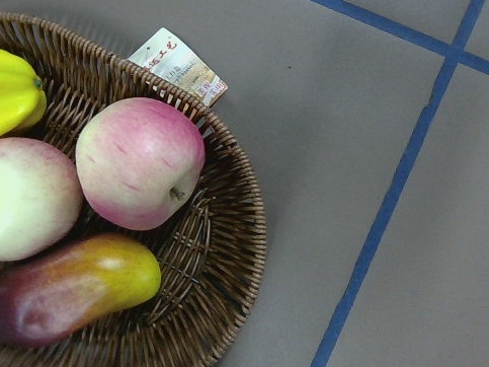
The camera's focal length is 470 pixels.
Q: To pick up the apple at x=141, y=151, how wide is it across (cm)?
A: 7.9 centimeters
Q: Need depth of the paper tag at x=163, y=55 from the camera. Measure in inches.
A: 14.1 inches
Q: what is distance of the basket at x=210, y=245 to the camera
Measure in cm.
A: 34.3 centimeters
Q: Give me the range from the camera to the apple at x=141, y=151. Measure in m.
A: 0.273 meters
